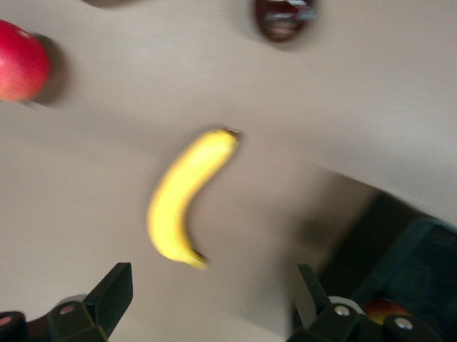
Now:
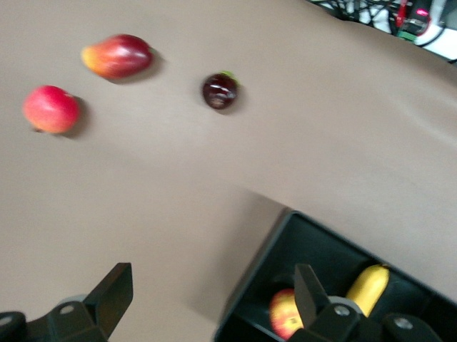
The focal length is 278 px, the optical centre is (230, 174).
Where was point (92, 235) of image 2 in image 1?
[104, 238]
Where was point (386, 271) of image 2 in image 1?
out of view
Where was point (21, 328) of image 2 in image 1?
on the gripper
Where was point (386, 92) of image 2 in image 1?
out of view
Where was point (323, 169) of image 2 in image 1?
[445, 131]
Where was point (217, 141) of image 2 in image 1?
[275, 96]
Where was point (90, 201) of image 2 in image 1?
[93, 194]
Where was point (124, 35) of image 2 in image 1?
out of view
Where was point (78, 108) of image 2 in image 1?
[47, 56]
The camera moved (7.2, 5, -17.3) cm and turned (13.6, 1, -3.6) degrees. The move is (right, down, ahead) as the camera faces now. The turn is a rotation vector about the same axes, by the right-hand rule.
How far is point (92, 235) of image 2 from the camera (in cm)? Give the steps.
Same point in image 1: (104, 238)
Lens distortion: small
With the camera's turn undone = (104, 238) rotated by (-13.6, -1, 3.6) degrees = (81, 304)
Shift in y = 304 - 235 = 69 px
Pixels from centre = 304 - 174 = 130 px
Depth = (focal length * move down - pixels from centre * move ahead) / shift = (278 * 5 - 130 * (-17.3)) / 69 = (1390 - (-2249)) / 69 = 3639 / 69 = 52.7 cm
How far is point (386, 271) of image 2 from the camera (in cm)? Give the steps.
Same point in image 1: out of view, so can't triangulate
Estimated depth: about 45.9 cm
